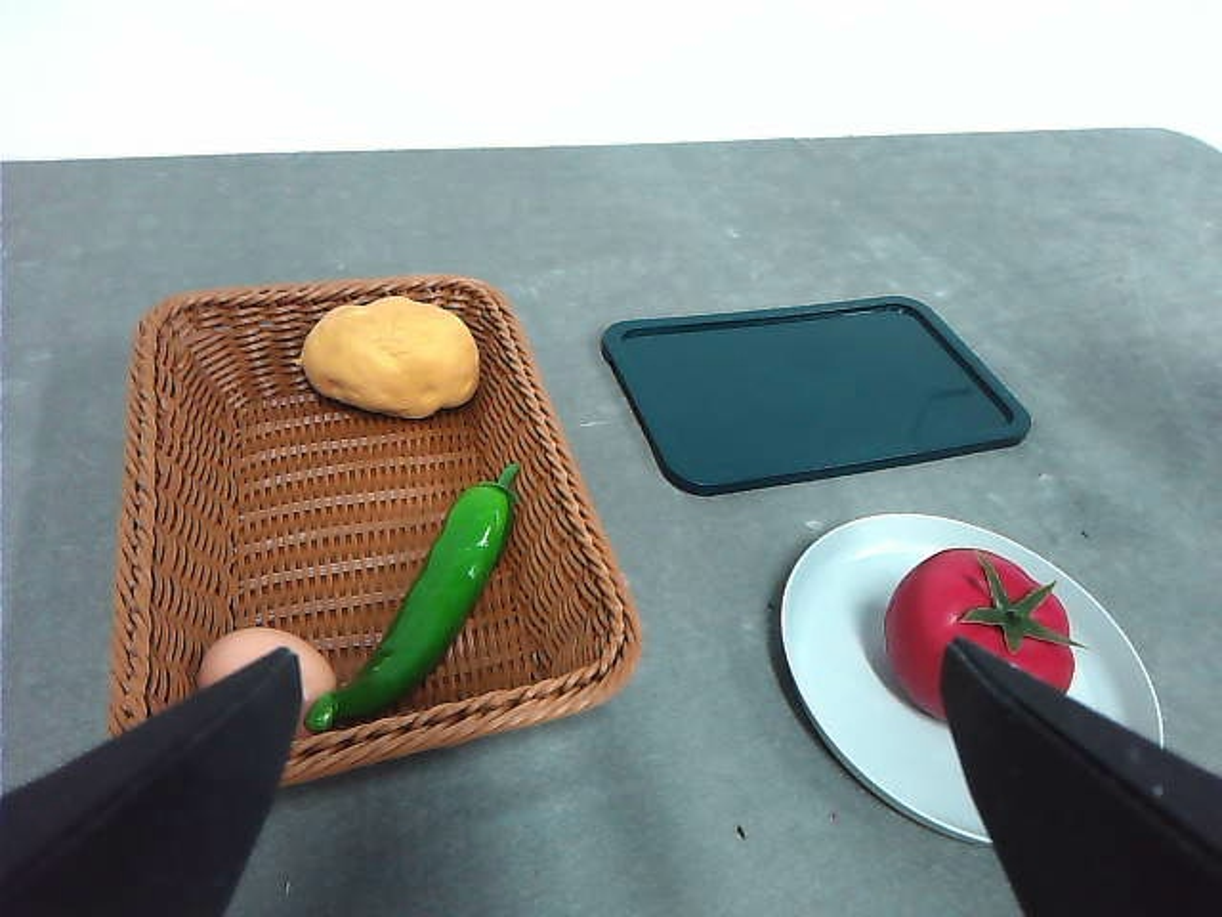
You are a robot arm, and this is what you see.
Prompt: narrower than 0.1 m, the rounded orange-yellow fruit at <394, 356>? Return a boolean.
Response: true

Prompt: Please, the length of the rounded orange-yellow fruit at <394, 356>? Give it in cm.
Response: It's about 9.2 cm long.

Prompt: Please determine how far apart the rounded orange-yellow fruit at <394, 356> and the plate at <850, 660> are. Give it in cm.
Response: I get 28.3 cm.

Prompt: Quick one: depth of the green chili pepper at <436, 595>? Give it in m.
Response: The camera is 0.387 m from the green chili pepper at <436, 595>.

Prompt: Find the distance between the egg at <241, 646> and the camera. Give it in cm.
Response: 34.7 cm.

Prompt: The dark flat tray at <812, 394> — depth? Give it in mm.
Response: I'd estimate 588 mm.

